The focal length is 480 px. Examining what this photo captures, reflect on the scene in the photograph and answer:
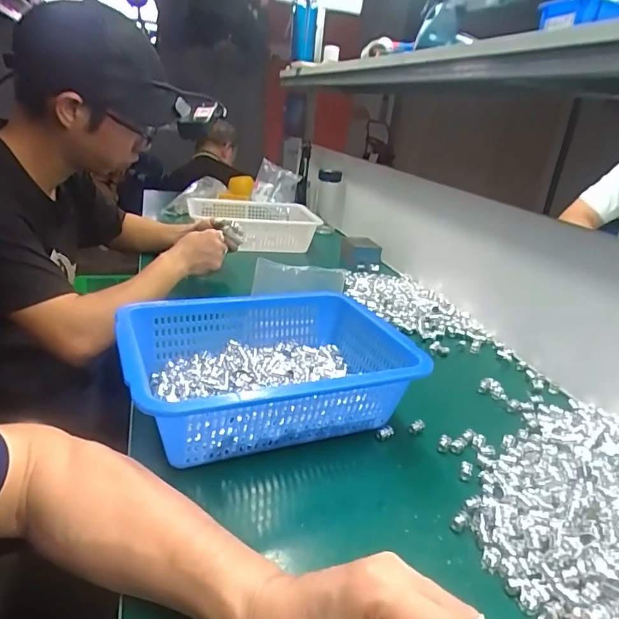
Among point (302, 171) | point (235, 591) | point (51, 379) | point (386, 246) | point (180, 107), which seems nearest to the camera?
point (235, 591)

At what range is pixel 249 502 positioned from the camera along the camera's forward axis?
454mm

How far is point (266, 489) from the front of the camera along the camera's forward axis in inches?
17.98

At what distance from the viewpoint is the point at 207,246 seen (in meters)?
0.805

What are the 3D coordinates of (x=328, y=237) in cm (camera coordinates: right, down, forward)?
(5.4, -20.9, 137.9)

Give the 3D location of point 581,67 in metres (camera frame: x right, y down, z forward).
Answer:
(0.286, -0.255, 0.502)

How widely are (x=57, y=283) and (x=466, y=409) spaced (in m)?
0.572

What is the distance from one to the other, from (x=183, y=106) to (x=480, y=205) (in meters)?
0.513

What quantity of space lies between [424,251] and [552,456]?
682 mm

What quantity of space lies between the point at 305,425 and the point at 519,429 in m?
0.265

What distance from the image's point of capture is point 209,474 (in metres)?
0.460

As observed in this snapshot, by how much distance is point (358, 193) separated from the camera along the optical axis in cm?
133.0

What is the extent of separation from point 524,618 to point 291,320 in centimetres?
41.6

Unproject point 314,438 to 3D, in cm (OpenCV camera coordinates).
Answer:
(0.5, 13.4, 49.4)

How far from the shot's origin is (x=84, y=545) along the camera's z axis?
31.9 cm

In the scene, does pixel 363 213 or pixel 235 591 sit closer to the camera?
pixel 235 591

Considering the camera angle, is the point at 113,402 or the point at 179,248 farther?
the point at 113,402

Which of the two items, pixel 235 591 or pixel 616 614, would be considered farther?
pixel 616 614

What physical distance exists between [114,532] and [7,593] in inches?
30.63

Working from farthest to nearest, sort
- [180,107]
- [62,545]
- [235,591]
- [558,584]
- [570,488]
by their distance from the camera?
[180,107]
[570,488]
[558,584]
[62,545]
[235,591]

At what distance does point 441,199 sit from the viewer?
37.40 inches

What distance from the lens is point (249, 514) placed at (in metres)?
0.451

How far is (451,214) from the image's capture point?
0.946 metres
